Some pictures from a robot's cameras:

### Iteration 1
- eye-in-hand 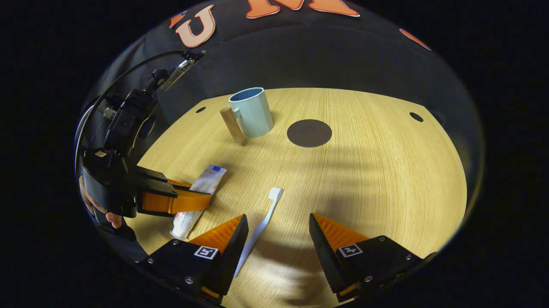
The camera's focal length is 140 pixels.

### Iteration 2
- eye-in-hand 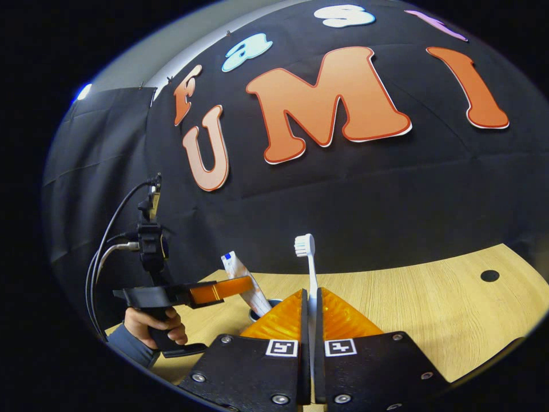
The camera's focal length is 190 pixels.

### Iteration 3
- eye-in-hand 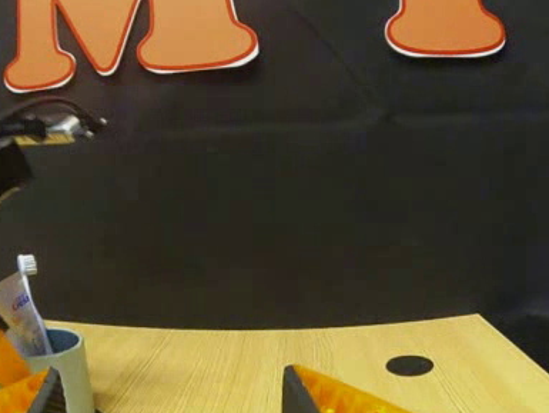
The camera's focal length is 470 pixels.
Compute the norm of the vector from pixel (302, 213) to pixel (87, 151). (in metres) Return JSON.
{"estimate_m": 0.291}
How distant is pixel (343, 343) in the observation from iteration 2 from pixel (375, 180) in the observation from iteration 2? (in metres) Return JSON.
{"estimate_m": 0.372}
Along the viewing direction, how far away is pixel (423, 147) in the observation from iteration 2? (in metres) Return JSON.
{"estimate_m": 0.263}
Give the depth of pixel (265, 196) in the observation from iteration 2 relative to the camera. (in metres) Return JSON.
{"estimate_m": 0.523}
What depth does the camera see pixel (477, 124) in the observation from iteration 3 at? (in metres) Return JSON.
{"estimate_m": 0.500}
